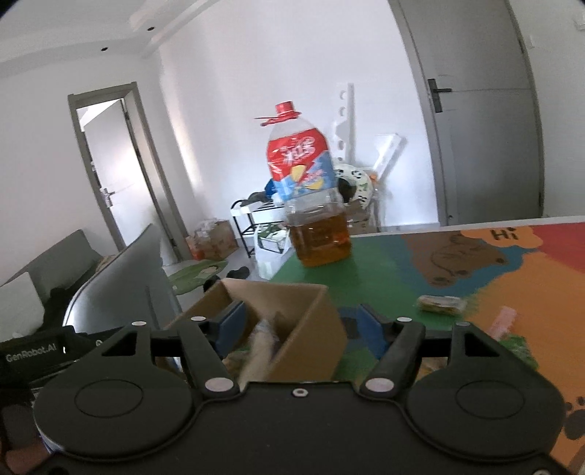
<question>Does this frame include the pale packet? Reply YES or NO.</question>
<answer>YES</answer>
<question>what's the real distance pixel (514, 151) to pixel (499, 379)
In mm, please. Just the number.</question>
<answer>1990</answer>
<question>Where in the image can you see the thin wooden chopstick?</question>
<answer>Thin wooden chopstick not visible</answer>
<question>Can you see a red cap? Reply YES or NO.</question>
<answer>YES</answer>
